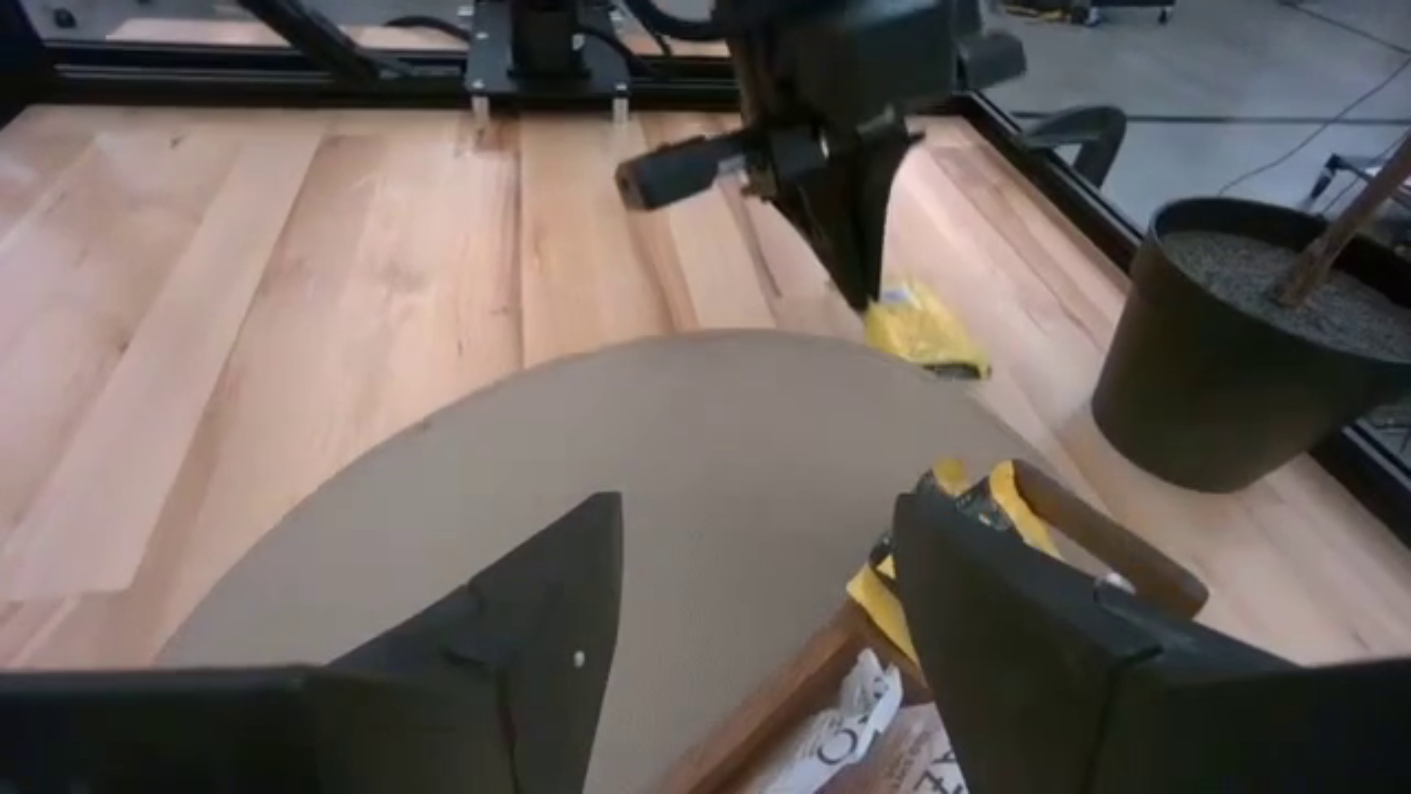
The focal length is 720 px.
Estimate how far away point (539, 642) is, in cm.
6.4
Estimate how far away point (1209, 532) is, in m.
0.318
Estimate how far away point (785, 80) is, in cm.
28.6
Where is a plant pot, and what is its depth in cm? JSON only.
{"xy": [1226, 393], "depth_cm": 29.1}
